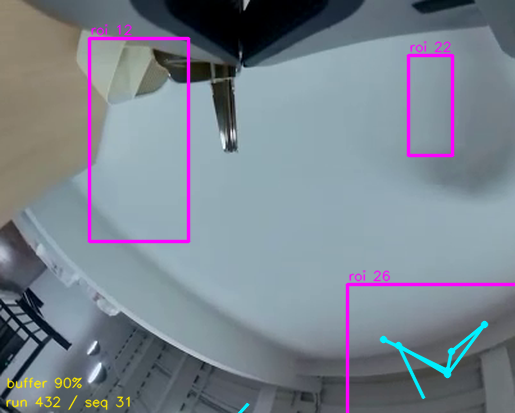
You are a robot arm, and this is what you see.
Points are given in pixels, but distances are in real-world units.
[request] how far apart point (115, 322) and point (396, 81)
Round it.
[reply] 706 centimeters
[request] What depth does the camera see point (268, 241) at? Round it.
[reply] 51 centimeters
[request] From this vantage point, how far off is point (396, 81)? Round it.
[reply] 21 centimeters
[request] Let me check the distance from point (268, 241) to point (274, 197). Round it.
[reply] 15 centimeters
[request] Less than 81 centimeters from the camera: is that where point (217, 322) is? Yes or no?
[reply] No
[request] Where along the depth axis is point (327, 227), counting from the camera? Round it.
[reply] 42 centimeters
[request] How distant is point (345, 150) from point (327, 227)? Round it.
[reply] 18 centimeters
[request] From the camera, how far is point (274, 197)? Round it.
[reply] 41 centimeters
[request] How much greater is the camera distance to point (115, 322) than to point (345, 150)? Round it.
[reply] 428 centimeters
